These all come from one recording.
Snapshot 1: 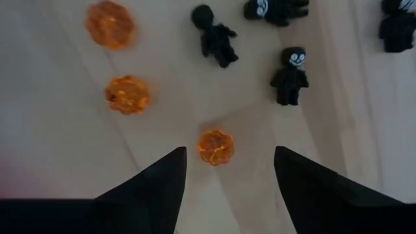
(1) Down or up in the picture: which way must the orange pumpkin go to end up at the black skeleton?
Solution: Down
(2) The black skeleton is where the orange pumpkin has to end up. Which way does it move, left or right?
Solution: Right
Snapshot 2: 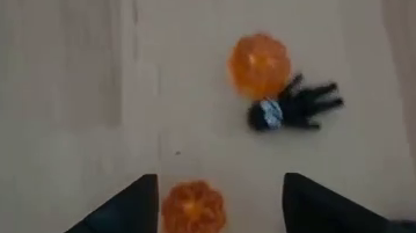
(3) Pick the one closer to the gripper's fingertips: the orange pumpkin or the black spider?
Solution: The orange pumpkin
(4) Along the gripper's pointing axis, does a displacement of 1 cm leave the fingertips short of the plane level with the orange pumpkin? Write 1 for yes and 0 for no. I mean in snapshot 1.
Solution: 1
